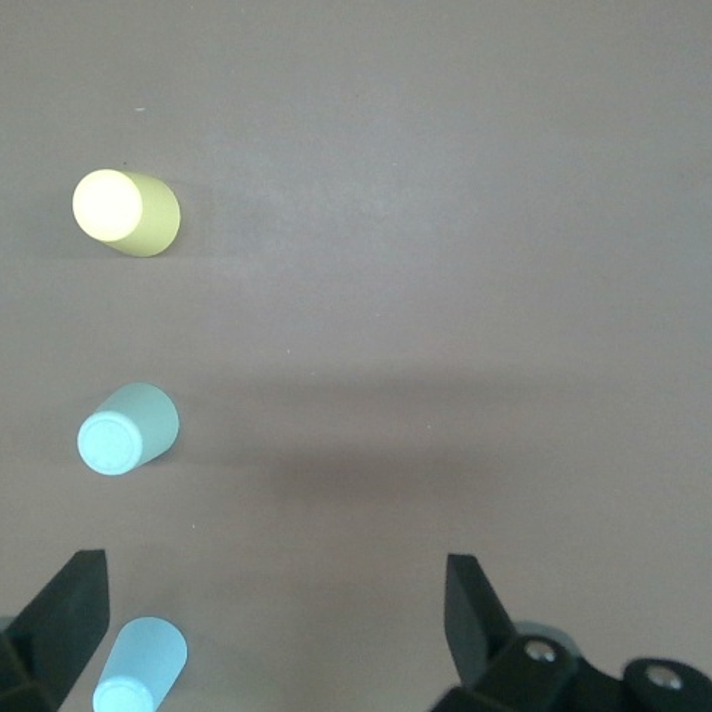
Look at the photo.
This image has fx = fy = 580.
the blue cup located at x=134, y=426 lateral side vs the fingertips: left
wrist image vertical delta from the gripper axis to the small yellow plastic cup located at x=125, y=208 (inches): 6 up
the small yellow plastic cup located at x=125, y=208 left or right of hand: left
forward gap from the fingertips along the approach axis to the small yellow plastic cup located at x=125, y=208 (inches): 12
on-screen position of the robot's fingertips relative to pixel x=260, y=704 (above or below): above
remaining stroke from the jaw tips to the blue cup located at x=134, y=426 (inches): 12
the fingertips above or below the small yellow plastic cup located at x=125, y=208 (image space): below
